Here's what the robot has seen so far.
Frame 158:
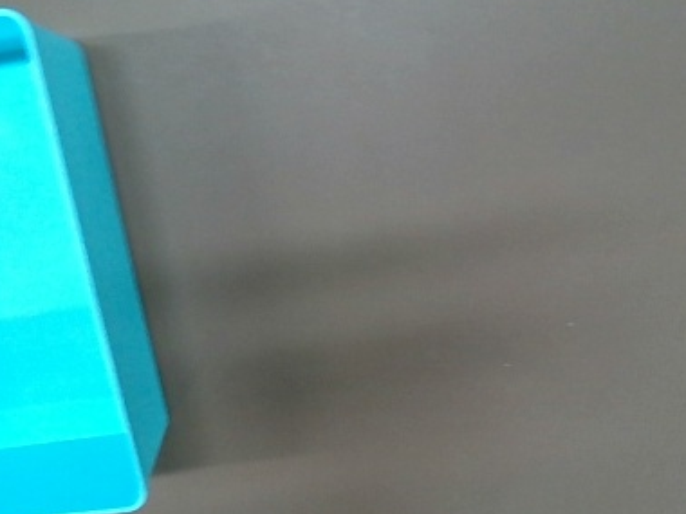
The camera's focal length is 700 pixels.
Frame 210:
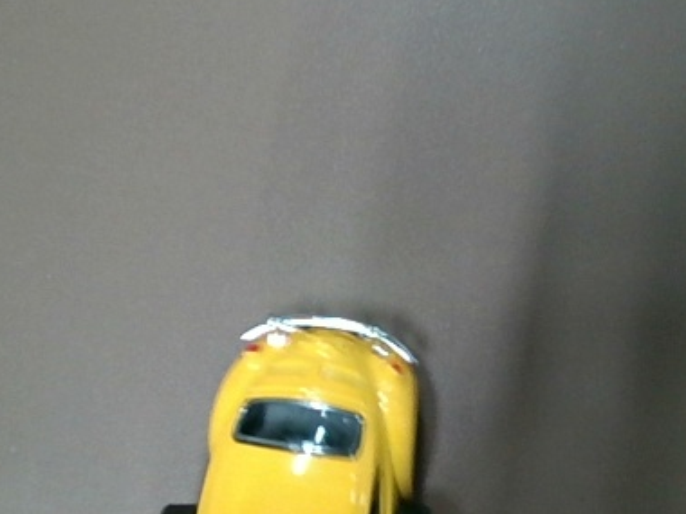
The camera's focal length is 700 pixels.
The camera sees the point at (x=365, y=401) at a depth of 14.5 centimetres.
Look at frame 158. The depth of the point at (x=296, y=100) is 49.3 centimetres.
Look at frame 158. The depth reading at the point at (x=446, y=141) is 49.8 centimetres.
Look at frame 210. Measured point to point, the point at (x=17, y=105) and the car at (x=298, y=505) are 14.3 centimetres apart.
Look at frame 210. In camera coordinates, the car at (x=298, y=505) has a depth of 13.5 centimetres.
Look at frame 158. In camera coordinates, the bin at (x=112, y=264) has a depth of 47.0 centimetres.
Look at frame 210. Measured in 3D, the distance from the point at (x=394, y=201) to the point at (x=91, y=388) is 9.4 centimetres.
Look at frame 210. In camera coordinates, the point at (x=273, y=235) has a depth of 18.2 centimetres.
